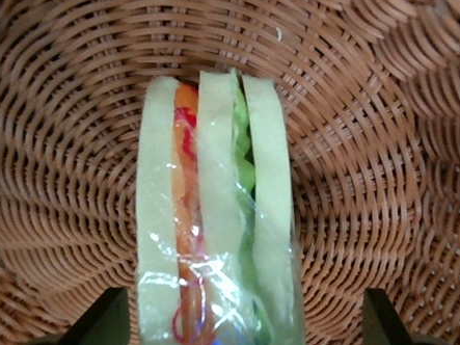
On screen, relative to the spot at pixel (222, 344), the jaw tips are higher.
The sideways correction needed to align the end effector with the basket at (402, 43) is 2.2 in right.
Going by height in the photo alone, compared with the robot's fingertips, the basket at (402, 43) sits higher.
